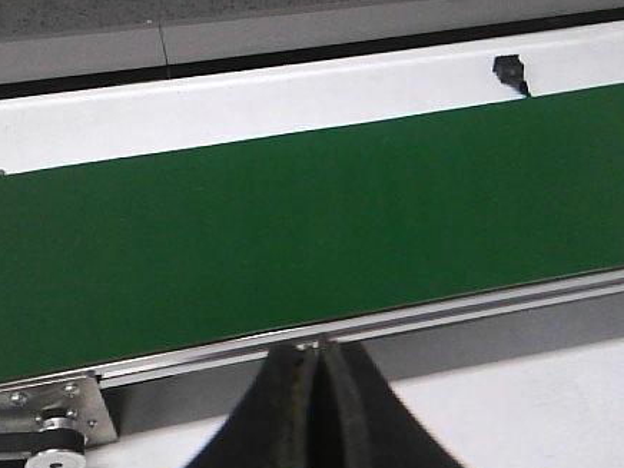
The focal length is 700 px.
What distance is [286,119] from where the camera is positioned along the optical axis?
57.2cm

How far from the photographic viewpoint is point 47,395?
342 mm

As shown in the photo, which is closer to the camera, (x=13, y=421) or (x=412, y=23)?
(x=13, y=421)

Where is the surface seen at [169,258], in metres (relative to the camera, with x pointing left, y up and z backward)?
(0.078, -0.013, -0.384)

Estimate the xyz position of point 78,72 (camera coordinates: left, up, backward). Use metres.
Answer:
(0.199, 0.138, -0.601)

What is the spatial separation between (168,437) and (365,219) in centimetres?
16.3

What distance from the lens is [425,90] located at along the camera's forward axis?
1.951 ft

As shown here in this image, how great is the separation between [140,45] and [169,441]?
0.347 metres

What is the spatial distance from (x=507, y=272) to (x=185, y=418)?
0.195 m

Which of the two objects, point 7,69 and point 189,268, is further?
point 7,69

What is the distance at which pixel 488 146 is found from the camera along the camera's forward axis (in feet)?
1.442

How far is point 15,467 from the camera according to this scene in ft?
1.124

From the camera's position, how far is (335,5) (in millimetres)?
584

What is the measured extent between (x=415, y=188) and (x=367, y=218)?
0.127 ft

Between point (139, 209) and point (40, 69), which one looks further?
point (40, 69)

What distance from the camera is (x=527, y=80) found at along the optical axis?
23.80 inches

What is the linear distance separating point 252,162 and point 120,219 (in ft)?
0.284

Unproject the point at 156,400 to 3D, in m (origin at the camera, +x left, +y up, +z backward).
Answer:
(0.089, -0.095, -0.404)

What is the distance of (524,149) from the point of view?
437 mm

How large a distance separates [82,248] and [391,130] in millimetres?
203

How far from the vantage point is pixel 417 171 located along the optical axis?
16.78 inches

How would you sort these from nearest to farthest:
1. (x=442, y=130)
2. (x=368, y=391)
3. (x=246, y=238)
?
(x=368, y=391) → (x=246, y=238) → (x=442, y=130)

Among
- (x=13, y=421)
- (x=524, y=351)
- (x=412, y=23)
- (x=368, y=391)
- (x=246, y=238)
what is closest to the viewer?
(x=368, y=391)
